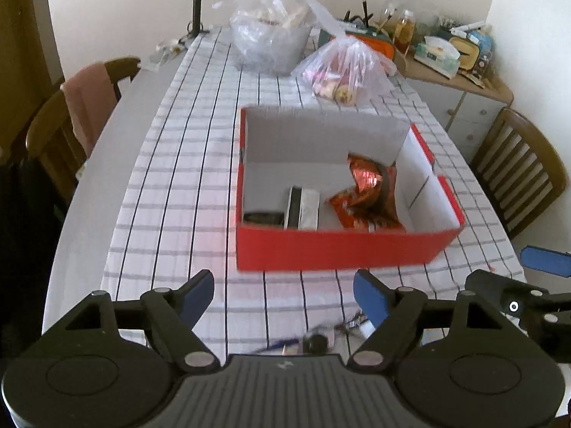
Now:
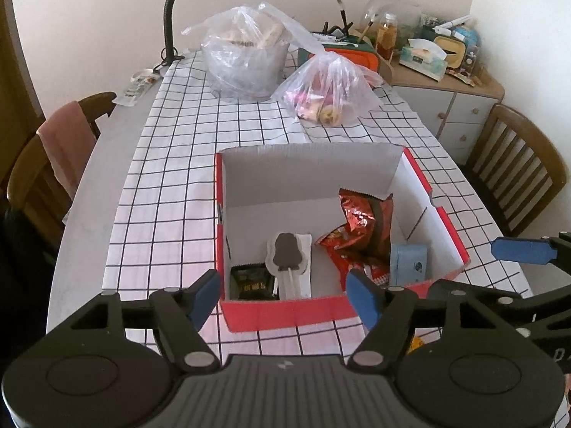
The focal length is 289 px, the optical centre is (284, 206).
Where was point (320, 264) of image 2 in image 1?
[327, 219]
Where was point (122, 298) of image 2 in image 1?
[135, 236]
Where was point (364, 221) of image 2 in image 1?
[373, 181]
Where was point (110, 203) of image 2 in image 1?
[131, 152]
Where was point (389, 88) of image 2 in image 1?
[402, 79]
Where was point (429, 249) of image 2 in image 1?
[429, 217]
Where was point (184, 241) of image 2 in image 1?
[200, 189]
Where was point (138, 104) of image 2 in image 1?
[162, 70]
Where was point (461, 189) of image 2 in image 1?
[462, 174]
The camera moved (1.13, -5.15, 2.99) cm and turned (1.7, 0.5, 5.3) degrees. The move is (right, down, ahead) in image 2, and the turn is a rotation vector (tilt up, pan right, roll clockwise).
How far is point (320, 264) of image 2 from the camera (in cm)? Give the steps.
Match in image 1: (327, 219)
Lens distortion: small
Corrected for the turn = (327, 219) rotated by (-1.7, -0.5, -5.3) degrees = (326, 224)
Shift in y = 224 - 264 = -40 px
Pixels from centre = 224 - 206 = 18 px
Depth = (focal length * move down - pixels from centre * move ahead) / shift = (289 * (-5.15) - 18 * 2.99) / (-40) = (-1488.35 - 53.82) / (-40) = -1542.17 / (-40) = 38.6 cm
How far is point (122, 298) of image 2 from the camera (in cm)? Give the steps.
Match in image 1: (135, 236)
Lens distortion: too large to triangulate
Estimated depth: about 32.2 cm
